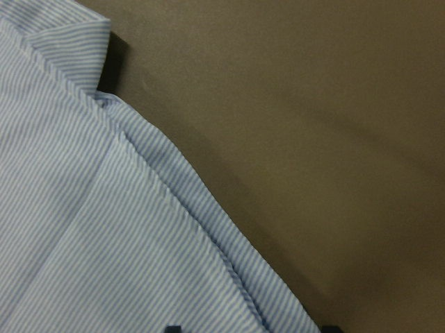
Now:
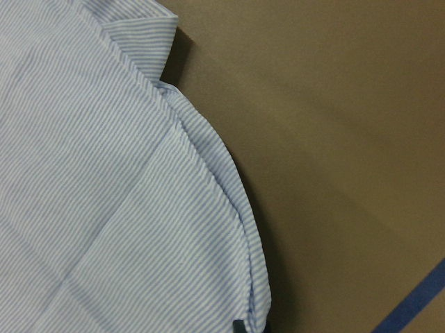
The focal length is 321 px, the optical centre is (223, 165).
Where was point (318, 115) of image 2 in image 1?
[324, 174]
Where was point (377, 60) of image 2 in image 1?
[390, 109]
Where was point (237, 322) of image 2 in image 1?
out of view
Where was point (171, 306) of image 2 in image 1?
out of view
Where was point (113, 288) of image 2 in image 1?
out of view
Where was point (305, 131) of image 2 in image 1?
[310, 194]
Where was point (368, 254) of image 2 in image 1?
out of view
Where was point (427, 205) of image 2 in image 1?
out of view
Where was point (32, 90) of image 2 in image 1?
out of view
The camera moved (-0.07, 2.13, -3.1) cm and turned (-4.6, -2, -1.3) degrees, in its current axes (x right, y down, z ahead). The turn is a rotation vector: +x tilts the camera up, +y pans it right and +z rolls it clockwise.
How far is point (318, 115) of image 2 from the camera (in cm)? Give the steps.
Match in image 1: (324, 174)
Lens distortion: small
Corrected for the turn = (324, 174) rotated by (4.6, 2, 1.3) degrees = (337, 151)
Parallax in y = 151 − 115 = 36 px
Pixels from centre = 151 − 165 = -14 px
Depth = (focal length × move down − pixels from centre × move ahead) ÷ parallax = (321 × 2.13 − (-14) × (-3.1)) ÷ 36 = (683.73 − 43.4) ÷ 36 = 640.33 ÷ 36 = 17.8 cm
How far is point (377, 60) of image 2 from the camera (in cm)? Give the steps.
Match in image 1: (390, 109)
Lens distortion: small
Corrected for the turn = (390, 109) rotated by (4.6, 2, 1.3) degrees = (409, 85)
Parallax in x = 409 − 377 = 32 px
Pixels from centre = 409 − 223 = 186 px
Depth = (focal length × move right − pixels from centre × move ahead) ÷ parallax = (321 × (-0.07) − 186 × (-3.1)) ÷ 32 = (-22.47 − (-576.6)) ÷ 32 = 554.13 ÷ 32 = 17.3 cm
